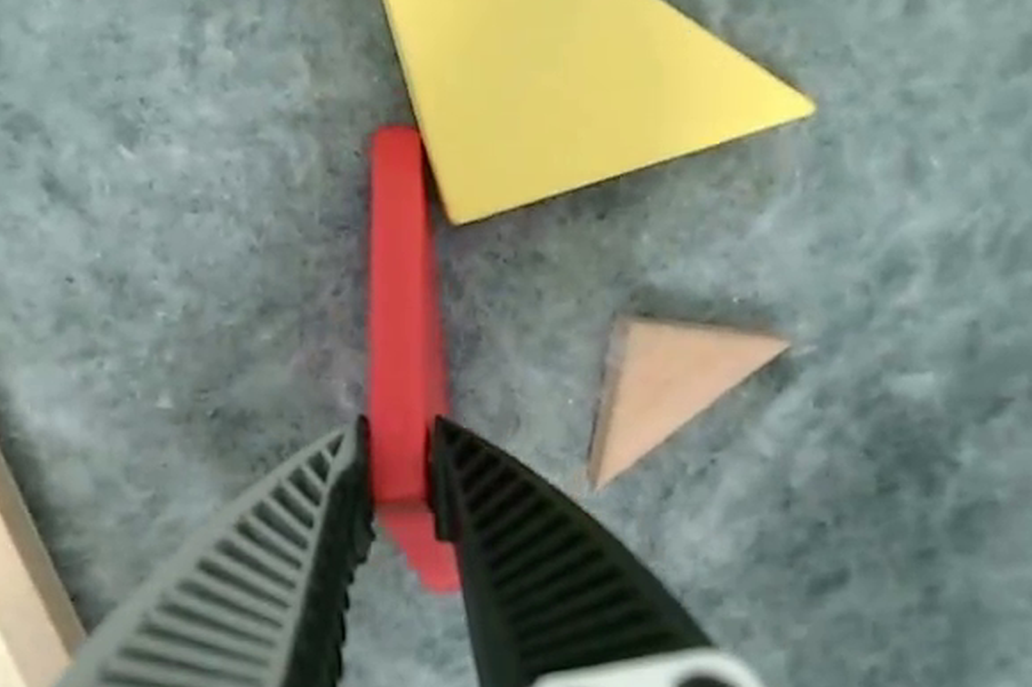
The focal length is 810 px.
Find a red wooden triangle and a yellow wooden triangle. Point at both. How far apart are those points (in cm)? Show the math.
Red wooden triangle: pixel (404, 325), depth ≈ 12.0 cm
Yellow wooden triangle: pixel (553, 52), depth ≈ 12.4 cm
Offset across the image ≈ 4.8 cm
Depth offset = 12.4 - 12.0 = 0.4 cm
Total distance = √(offset across the image² + depth offset²) = √(4.8² + 0.4²) = 4.8 cm
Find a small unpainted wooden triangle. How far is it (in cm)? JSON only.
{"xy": [668, 380], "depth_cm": 14.8}
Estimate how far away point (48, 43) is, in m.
0.123
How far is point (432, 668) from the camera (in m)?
0.167
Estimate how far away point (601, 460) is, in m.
0.154
